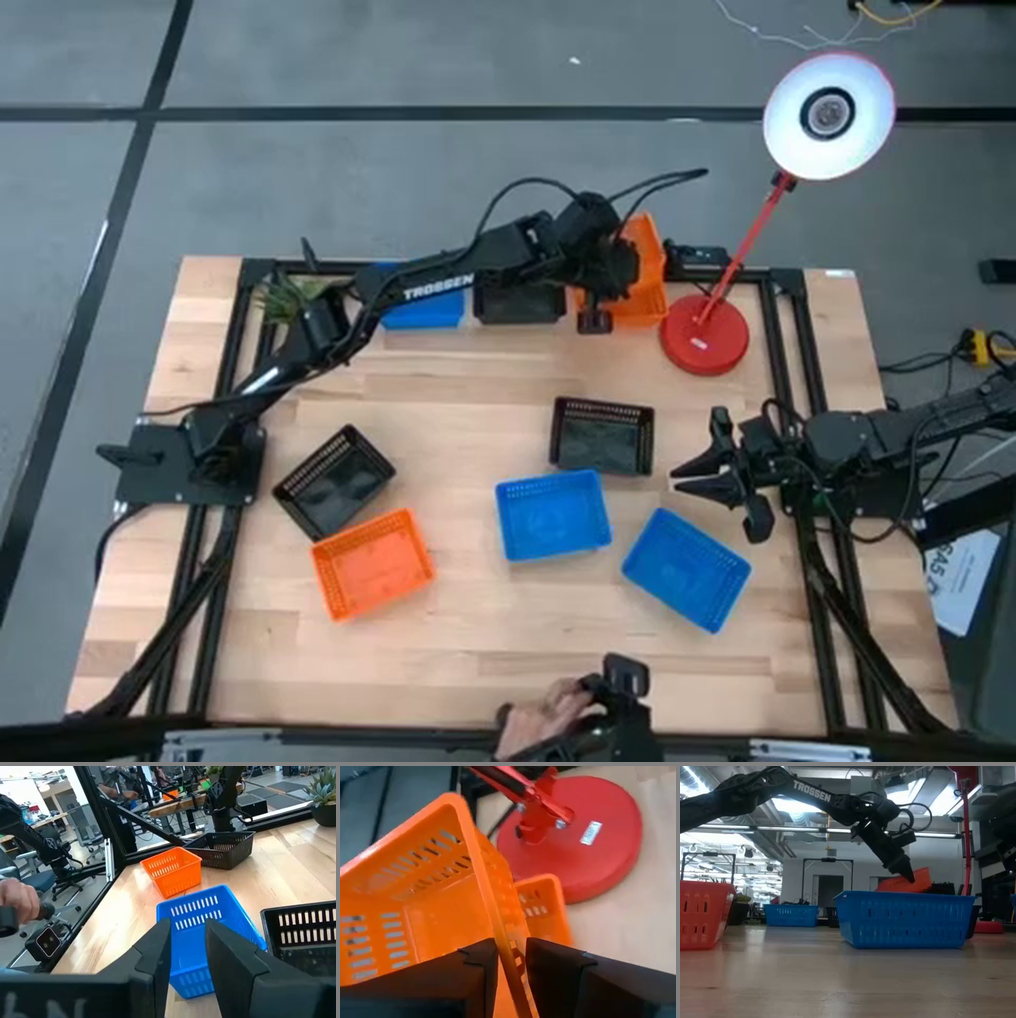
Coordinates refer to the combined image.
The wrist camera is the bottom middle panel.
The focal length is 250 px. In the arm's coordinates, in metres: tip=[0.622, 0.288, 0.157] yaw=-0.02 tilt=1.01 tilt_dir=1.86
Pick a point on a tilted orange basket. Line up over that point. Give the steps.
Tilted orange basket: at (403, 912)
Going straight down, the gripper lands at: (513, 950)
Offset right in the picture ≈ -0.090 m
Offset up in the picture ≈ 0.053 m
Picture right, in the arm's axes = (cos(yaw), sin(yaw)) = (cos(-0.02), sin(-0.02)) = (1.000, -0.020)
Picture up, in the arm's axes = (-sin(yaw), cos(yaw)) = (0.020, 1.000)
Move = offset right * picture right + offset up * picture up = -0.090 * (1.000, -0.020) + 0.053 * (0.020, 1.000) = (-0.089, 0.055) m
Target = tip + move = (0.622, 0.288) + (-0.089, 0.055) = (0.533, 0.343) m
Distance to move = sqrt((-0.089)^2 + 0.055^2) = 0.105 m
Lined up already (within 0.02 m)? 0.105 >= 0.02, so no
